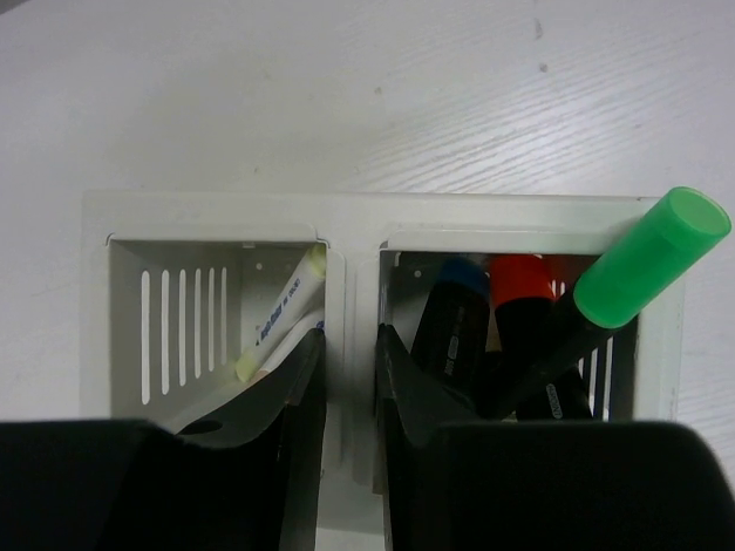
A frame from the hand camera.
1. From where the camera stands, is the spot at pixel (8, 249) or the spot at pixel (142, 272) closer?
The spot at pixel (142, 272)
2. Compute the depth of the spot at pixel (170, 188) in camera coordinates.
0.29 m
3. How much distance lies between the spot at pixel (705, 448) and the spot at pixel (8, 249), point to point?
0.38 m
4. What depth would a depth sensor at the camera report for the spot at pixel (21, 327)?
0.30 m
